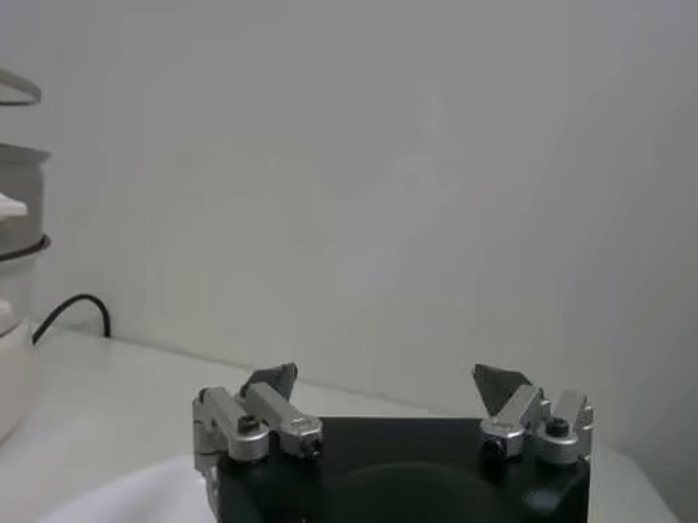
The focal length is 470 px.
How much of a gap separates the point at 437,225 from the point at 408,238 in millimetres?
33

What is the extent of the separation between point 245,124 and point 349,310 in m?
0.238

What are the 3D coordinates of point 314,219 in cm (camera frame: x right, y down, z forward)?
(-3.7, -4.6, 51.8)

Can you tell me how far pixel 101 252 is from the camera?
1.927 feet

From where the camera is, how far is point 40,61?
22.77 inches

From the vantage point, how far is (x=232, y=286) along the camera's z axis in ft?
1.807

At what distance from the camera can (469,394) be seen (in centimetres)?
50.3

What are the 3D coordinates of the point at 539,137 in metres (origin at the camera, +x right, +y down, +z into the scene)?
(0.189, -0.123, 0.455)

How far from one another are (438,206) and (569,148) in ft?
0.456

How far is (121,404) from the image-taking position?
0.436 m

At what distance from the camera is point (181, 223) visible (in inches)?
21.94

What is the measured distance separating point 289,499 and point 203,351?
475 millimetres

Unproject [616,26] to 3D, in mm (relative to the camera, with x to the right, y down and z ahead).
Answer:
(253, -222, 429)

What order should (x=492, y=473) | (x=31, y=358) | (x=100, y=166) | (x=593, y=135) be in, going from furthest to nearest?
(x=100, y=166)
(x=593, y=135)
(x=31, y=358)
(x=492, y=473)

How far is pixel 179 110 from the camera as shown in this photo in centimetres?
54.2

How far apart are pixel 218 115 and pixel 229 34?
89 mm

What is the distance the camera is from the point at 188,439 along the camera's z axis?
0.392 metres

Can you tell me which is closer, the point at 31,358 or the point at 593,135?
the point at 31,358

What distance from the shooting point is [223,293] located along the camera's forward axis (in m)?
0.555

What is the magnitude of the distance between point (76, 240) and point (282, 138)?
0.301m

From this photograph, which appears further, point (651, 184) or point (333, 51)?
point (333, 51)

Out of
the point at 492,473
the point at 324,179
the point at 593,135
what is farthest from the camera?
the point at 324,179

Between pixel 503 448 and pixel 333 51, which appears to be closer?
pixel 503 448
